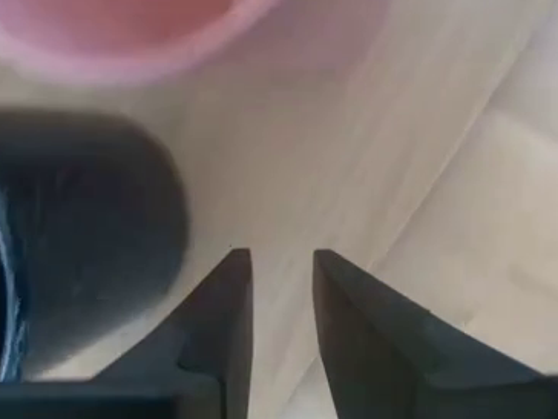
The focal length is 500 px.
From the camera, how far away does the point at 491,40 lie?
6.06 inches

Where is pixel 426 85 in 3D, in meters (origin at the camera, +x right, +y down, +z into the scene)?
(0.047, -0.040, 0.162)

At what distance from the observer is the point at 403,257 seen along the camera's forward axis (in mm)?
215

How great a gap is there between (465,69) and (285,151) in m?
0.064

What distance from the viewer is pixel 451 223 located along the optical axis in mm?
206

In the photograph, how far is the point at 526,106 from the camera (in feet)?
0.630

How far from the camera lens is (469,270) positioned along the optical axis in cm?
20.7

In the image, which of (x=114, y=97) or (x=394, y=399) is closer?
(x=394, y=399)

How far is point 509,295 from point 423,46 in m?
0.105

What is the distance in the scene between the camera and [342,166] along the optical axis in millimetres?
175

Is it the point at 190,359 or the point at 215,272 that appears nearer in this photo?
the point at 190,359

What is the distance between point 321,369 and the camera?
0.234 m

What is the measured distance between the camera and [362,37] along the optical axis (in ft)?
0.549

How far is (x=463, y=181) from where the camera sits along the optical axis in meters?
0.203

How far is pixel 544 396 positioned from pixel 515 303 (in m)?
0.177

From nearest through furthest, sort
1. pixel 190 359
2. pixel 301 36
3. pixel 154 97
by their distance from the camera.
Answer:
pixel 190 359, pixel 301 36, pixel 154 97

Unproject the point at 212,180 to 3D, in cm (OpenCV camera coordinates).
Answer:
(-2.6, -1.1, 19.3)

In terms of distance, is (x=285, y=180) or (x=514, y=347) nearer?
(x=285, y=180)

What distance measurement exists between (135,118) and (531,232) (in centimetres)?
16.1

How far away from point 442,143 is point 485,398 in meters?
0.124

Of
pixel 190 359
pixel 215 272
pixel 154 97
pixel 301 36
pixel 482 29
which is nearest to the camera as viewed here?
pixel 190 359

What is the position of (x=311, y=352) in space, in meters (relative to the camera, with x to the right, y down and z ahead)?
(0.012, 0.053, 0.189)
